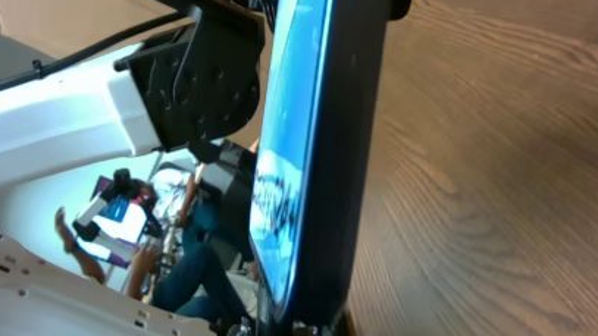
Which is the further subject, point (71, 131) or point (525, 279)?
point (525, 279)

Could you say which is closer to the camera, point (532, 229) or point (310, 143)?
point (310, 143)

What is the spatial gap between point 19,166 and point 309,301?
0.905ft

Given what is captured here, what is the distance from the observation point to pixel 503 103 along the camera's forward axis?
1.489 ft

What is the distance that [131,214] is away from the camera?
103.83 inches

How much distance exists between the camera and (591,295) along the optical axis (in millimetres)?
295

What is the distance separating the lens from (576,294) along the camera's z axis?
0.304 metres

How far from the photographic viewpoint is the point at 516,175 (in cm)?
39.8

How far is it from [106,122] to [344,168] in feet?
0.785

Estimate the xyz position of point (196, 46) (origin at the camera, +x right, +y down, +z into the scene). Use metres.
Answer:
(-0.053, -0.063, 0.246)

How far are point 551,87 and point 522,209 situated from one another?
0.109m

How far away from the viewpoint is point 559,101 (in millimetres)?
389

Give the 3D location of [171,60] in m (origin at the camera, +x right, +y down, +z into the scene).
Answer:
(-0.069, -0.057, 0.254)

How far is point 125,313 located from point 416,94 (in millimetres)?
442

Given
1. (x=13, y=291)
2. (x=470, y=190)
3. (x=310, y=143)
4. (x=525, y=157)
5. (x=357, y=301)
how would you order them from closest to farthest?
(x=310, y=143), (x=13, y=291), (x=525, y=157), (x=470, y=190), (x=357, y=301)

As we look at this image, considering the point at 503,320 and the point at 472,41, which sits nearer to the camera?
the point at 503,320

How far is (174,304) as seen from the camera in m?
2.089

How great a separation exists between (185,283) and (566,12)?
194.3 centimetres

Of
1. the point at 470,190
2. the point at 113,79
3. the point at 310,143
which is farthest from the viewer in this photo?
the point at 470,190

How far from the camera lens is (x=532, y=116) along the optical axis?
0.410 m

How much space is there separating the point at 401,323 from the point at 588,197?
207 mm

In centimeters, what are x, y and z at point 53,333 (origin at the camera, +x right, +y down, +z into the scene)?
(-17.8, 12.0, 33.7)

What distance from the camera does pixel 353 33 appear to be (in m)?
0.065
